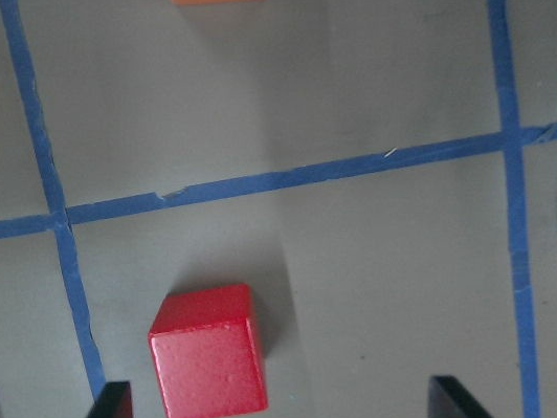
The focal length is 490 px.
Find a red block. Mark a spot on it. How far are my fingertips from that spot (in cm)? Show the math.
Where the fingertips would meet: pixel (276, 389), depth ≈ 16.0 cm
Red block: pixel (202, 336), depth ≈ 22.4 cm
Ahead = object depth − fingertip depth = 22.4 − 16.0 = 6.4 cm
Right of the fingertips ≈ -2.9 cm
Down from the fingertips ≈ -0.1 cm
Total distance = √(ahead² + right² + down²) = √(6.4² + (-2.9)² + (-0.1)²) = 7.0 cm
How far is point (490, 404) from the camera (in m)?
0.280
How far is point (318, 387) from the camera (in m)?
0.280
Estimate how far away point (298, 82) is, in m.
0.249
